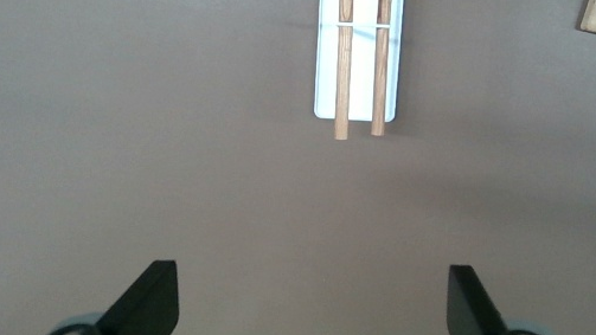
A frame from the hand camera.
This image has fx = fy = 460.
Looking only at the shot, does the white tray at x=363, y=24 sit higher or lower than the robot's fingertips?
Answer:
The white tray at x=363, y=24 is higher in the shot.
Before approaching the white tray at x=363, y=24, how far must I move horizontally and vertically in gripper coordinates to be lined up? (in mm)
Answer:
Move 32 millimetres right and 135 millimetres up.
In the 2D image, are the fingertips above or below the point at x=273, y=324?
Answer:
In the 2D image, the fingertips are above the point at x=273, y=324.
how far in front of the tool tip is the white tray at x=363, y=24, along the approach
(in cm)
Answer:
Estimated 36.1 centimetres.
